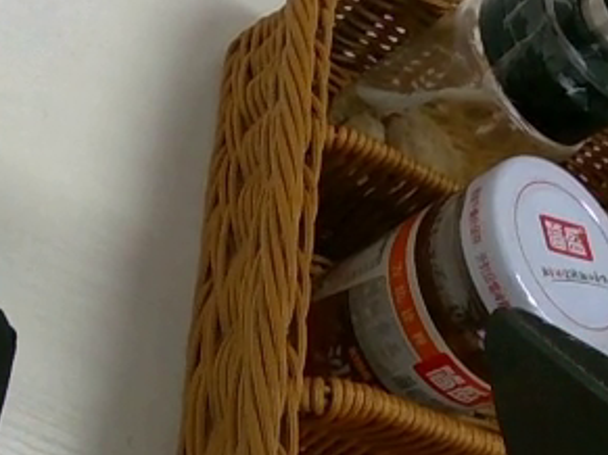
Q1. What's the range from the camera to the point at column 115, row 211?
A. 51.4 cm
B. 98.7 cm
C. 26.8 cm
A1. C

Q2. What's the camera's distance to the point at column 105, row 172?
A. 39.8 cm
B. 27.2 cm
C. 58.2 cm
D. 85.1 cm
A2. B

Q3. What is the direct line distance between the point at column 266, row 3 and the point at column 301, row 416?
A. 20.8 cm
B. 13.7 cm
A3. A

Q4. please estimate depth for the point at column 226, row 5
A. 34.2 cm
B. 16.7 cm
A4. A

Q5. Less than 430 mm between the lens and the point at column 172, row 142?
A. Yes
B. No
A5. A

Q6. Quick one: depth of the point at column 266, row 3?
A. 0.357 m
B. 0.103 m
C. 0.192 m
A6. A

